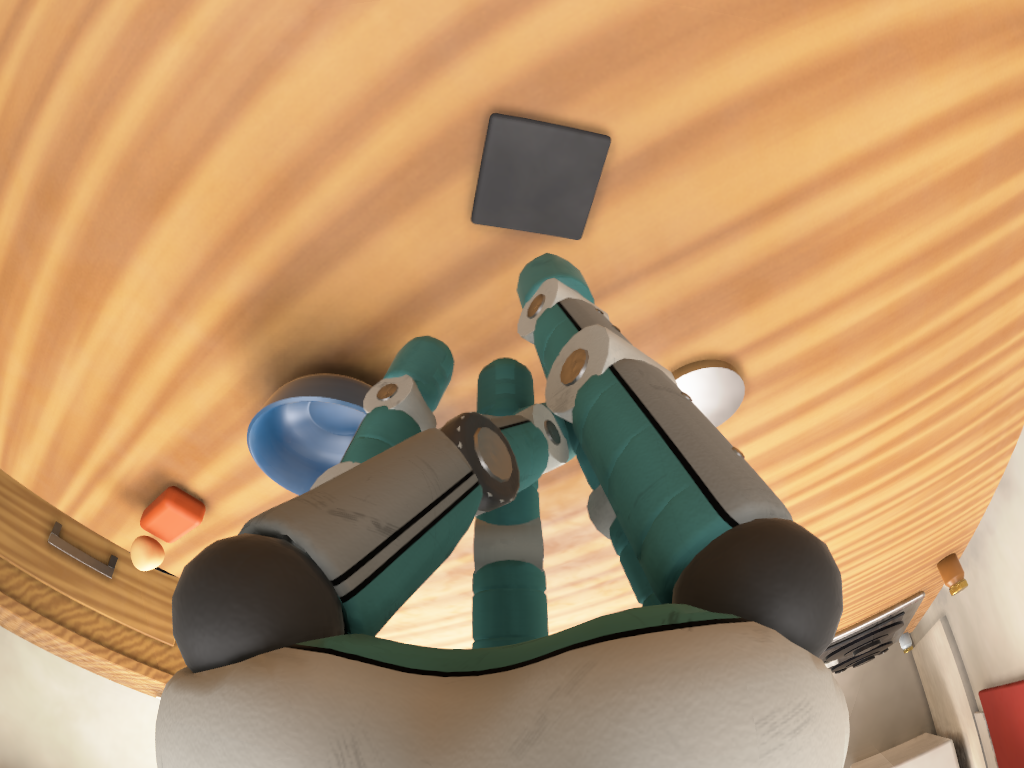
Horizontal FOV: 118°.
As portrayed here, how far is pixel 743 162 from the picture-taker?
0.222 metres

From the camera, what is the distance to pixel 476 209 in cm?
23.3

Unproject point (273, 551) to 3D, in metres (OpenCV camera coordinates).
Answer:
(-0.024, 0.017, 0.044)

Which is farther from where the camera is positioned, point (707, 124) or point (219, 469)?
point (219, 469)

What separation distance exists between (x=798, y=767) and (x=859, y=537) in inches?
30.06

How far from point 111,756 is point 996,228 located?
3156 mm

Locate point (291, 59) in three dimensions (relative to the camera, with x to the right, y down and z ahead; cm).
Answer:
(-9.9, -14.5, 17.5)

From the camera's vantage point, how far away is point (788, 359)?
0.322 m

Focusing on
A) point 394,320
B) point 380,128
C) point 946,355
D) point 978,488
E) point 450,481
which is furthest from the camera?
point 978,488

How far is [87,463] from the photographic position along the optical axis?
36.3 cm

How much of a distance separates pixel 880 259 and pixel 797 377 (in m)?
0.111

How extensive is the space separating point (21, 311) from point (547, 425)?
1.308 feet

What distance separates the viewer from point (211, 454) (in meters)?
0.358

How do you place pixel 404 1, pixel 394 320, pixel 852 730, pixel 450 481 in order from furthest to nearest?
pixel 852 730 → pixel 394 320 → pixel 404 1 → pixel 450 481

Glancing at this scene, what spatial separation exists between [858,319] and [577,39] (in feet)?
0.893

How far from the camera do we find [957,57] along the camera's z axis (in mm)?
161

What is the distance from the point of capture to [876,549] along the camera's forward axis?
63.4 centimetres

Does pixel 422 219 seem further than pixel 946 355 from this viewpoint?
No

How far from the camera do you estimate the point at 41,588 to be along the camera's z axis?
1.057 metres

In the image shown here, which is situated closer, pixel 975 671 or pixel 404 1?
pixel 404 1

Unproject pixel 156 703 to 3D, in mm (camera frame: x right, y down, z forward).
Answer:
(-1813, 1629, 1712)

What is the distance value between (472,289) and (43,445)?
471 millimetres

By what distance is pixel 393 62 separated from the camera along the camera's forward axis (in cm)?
18.3
